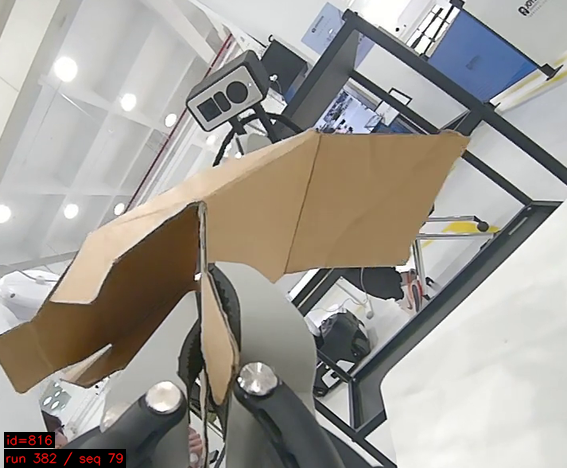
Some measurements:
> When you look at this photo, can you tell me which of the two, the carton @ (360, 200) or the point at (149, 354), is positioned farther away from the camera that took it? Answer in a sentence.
The more distant is the carton @ (360, 200).
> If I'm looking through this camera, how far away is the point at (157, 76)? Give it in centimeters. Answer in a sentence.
The point at (157, 76) sits about 490 centimetres away.
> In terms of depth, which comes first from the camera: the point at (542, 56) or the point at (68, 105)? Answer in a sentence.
The point at (542, 56) is the nearer one.
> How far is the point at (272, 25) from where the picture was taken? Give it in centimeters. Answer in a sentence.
It's about 355 centimetres away.
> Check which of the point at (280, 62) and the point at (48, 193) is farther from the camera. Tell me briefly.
The point at (48, 193).
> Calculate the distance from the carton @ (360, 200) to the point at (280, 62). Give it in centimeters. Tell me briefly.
About 356 centimetres.
